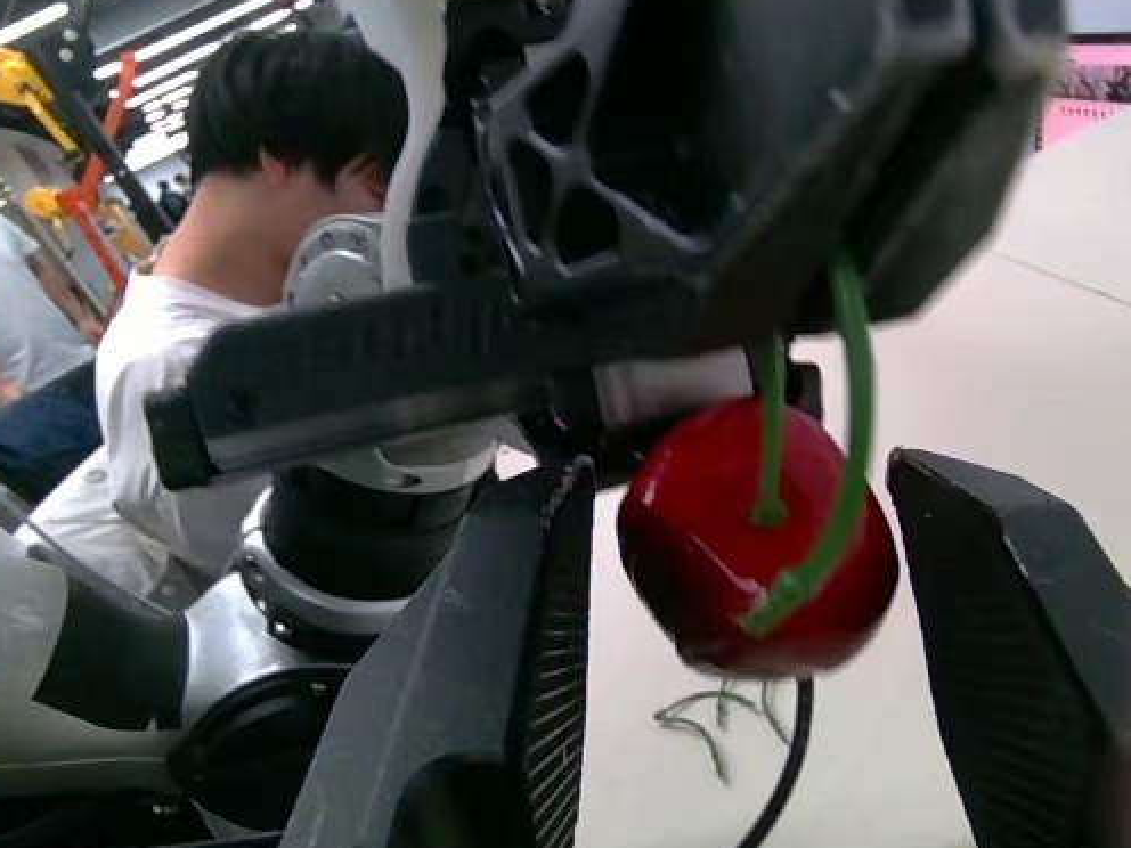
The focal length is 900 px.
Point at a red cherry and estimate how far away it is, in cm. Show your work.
Pixel: (701, 566)
Edge pixels: (678, 426), (836, 663)
Size in the image = sqrt((836 - 678)**2 + (663 - 426)**2) = 285 px
True size ~ 2.9 cm
Depth = focal length * true size / size in the image = 900 * 2.9 / 285 = 9.2 cm
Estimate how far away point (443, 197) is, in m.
0.11
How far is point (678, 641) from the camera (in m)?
0.09
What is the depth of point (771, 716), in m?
0.34
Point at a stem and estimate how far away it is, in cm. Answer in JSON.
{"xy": [796, 584], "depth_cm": 8.2}
